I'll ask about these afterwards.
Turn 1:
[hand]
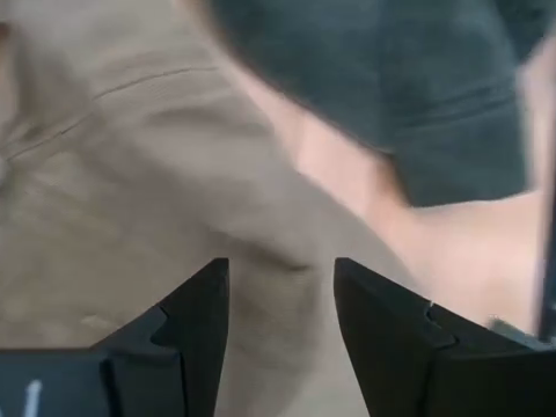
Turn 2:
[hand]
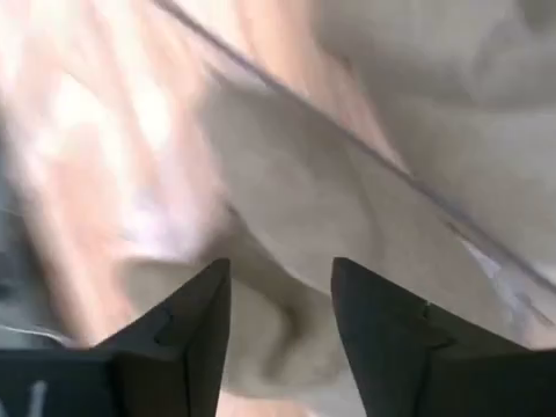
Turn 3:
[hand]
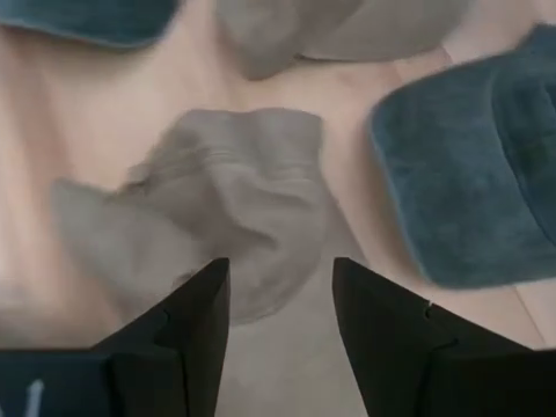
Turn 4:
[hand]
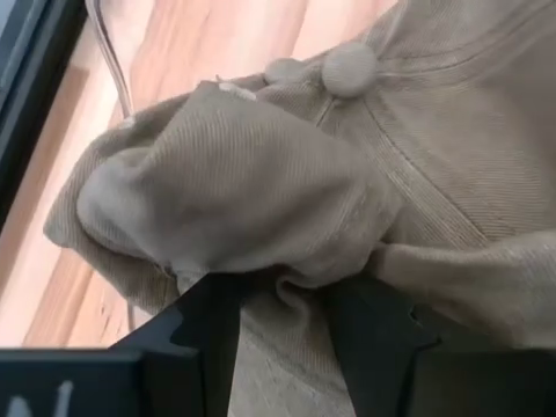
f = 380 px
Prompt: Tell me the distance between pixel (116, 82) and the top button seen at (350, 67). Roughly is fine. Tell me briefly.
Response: Looks like 14 cm.

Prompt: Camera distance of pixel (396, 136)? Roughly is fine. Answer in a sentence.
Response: Pixel (396, 136) sits about 12 cm away.

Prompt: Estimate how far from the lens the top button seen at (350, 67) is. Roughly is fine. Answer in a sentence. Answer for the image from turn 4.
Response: Its depth is about 12 cm.

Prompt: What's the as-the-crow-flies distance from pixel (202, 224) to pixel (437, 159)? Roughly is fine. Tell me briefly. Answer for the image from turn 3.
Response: Roughly 15 cm in a straight line.

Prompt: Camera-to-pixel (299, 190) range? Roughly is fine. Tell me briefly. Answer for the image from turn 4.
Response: 9 cm or so.

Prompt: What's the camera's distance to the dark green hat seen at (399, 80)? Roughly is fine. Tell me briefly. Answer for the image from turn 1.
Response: About 21 cm.

